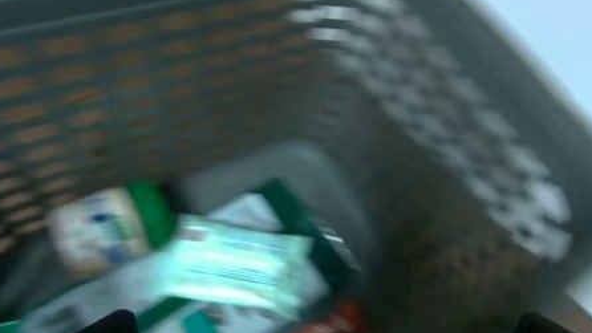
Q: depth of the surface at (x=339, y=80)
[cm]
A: 44.1 cm.
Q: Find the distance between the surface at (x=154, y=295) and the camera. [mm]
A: 396 mm.
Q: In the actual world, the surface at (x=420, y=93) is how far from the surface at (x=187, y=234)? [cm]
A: 25.1 cm.
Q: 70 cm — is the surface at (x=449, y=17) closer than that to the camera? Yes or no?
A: Yes.
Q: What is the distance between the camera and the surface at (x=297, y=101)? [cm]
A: 46.8 cm.
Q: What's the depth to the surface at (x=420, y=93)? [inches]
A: 14.6 in.
